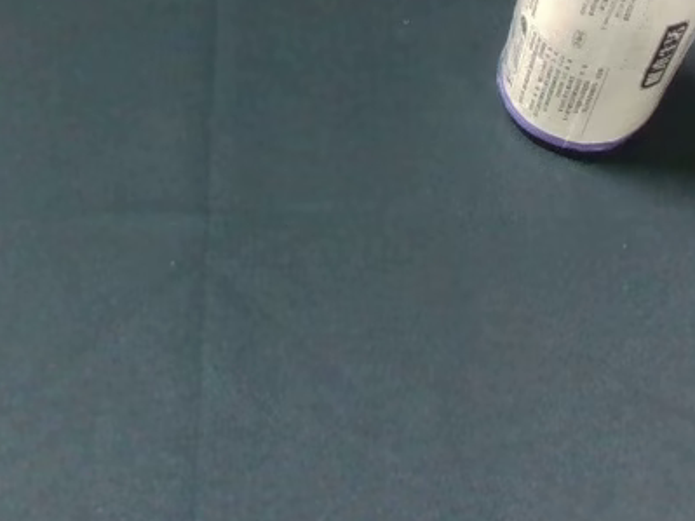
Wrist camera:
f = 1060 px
depth at the point at x=296, y=230: 39.6cm
farthest of the point at x=103, y=410 and the point at x=438, y=98: the point at x=438, y=98
camera range to the point at x=16, y=405: 35.6cm
distance the point at x=694, y=243 to the point at x=16, y=405: 25.2cm
spatial distance the point at x=438, y=98 to the point at x=39, y=300: 17.6cm
